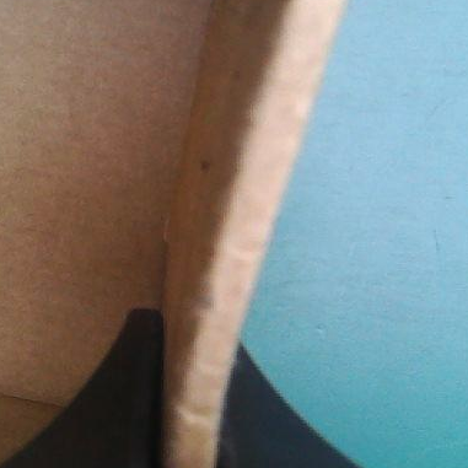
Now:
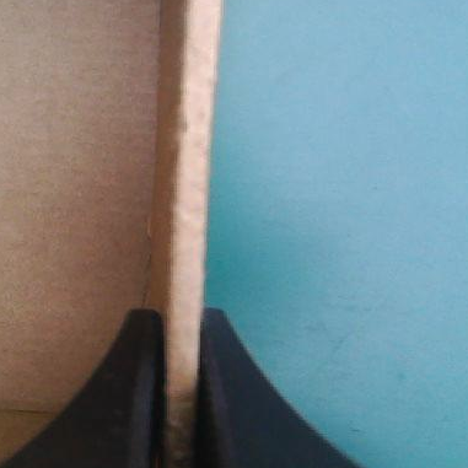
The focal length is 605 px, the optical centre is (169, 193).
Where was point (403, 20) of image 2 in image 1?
out of view
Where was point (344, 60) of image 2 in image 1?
out of view
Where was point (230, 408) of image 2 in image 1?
on the gripper
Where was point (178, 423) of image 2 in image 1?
moved
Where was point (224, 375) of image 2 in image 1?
on the gripper
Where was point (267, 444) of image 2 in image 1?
on the gripper
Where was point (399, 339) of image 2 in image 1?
out of view
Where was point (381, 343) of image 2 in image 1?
out of view
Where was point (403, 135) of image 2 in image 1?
out of view
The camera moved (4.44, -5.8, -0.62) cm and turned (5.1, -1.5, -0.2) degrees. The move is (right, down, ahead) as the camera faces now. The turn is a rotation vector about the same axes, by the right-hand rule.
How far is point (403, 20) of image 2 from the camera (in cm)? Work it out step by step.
In image 1: out of view, so can't triangulate
Depth ~ 18.5 cm
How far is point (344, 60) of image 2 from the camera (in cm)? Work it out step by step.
In image 1: out of view, so can't triangulate
Depth ~ 18.7 cm
